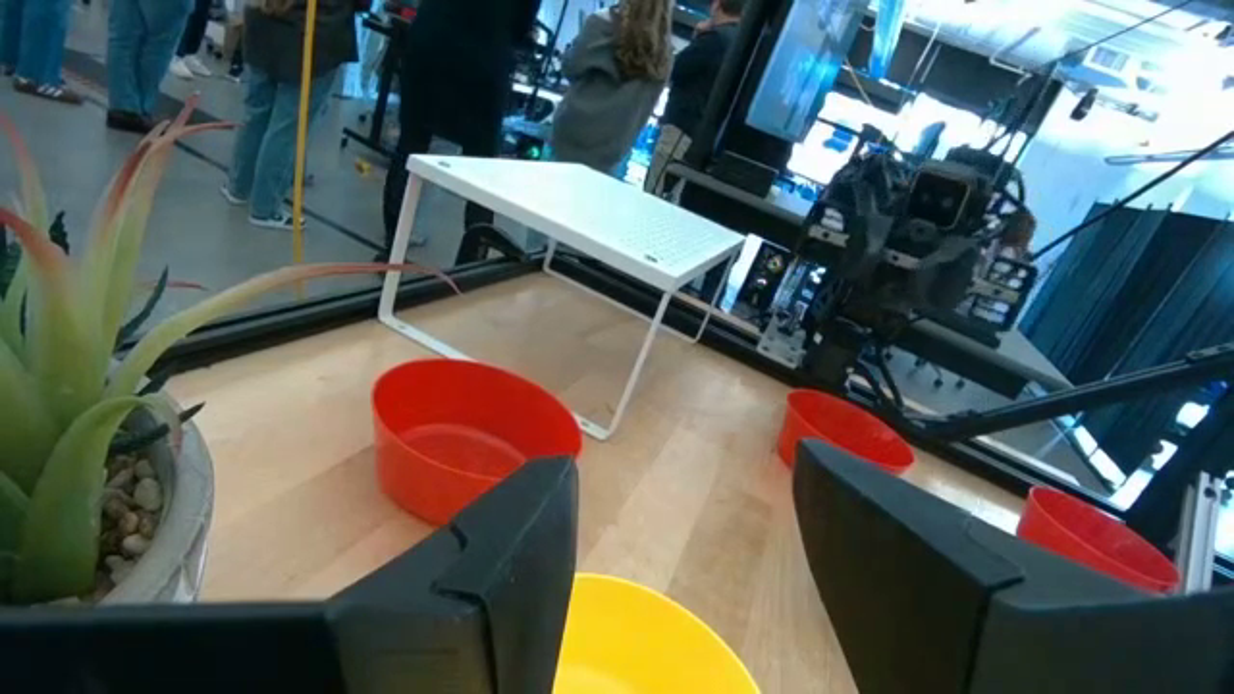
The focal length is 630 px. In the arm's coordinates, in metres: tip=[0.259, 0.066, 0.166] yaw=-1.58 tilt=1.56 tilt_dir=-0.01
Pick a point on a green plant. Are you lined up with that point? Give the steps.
Green plant: at (70, 396)
Going straight down, the gripper lands: below the picture
Gap right in the picture ≈ -0.144 m
Gap up in the picture ≈ 0.054 m
Picture right, in the arm's axes = (cos(yaw), sin(yaw)) = (cos(-1.58), sin(-1.58)) = (-0.009, -1.000)
Picture up, in the arm's axes = (-sin(yaw), cos(yaw)) = (1.000, -0.009)
Move = gap right · picture right + gap up · picture up = -0.144 · (-0.009, -1.000) + 0.054 · (1.000, -0.009) = (0.055, 0.144) m
Goal = tip + move = (0.259, 0.066) + (0.055, 0.144) = (0.314, 0.210) m
Distance to move = √(0.055² + 0.144²) = 0.154 m
Lined up (within 0.02 m)? 0.154 ≥ 0.02, so no
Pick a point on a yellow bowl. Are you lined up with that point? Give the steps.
Yellow bowl: at (641, 648)
Going straight down, the gripper lands: below the picture
Gap right in the picture ≈ 0.052 m
Gap up in the picture ≈ 0.108 m
Picture right, in the arm's axes = (cos(yaw), sin(yaw)) = (cos(-1.58), sin(-1.58)) = (-0.009, -1.000)
Picture up, in the arm's axes = (-sin(yaw), cos(yaw)) = (1.000, -0.009)
Move = gap right · picture right + gap up · picture up = 0.052 · (-0.009, -1.000) + 0.108 · (1.000, -0.009) = (0.108, -0.053) m
Goal = tip + move = (0.259, 0.066) + (0.108, -0.053) = (0.367, 0.013) m
Distance to move = √(0.108² + (-0.053)²) = 0.120 m
Lined up (within 0.02 m)? 0.120 ≥ 0.02, so no
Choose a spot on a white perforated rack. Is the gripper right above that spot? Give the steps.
White perforated rack: at (670, 257)
Going straight down, the gripper lands: below the picture
Gap right in the picture ≈ 0.035 m
Gap up in the picture ≈ 0.352 m
Picture right, in the arm's axes = (cos(yaw), sin(yaw)) = (cos(-1.58), sin(-1.58)) = (-0.009, -1.000)
Picture up, in the arm's axes = (-sin(yaw), cos(yaw)) = (1.000, -0.009)
Move = gap right · picture right + gap up · picture up = 0.035 · (-0.009, -1.000) + 0.352 · (1.000, -0.009) = (0.352, -0.038) m
Goal = tip + move = (0.259, 0.066) + (0.352, -0.038) = (0.611, 0.028) m
Distance to move = √(0.352² + (-0.038)²) = 0.354 m
Lined up (within 0.02 m)? 0.354 ≥ 0.02, so no
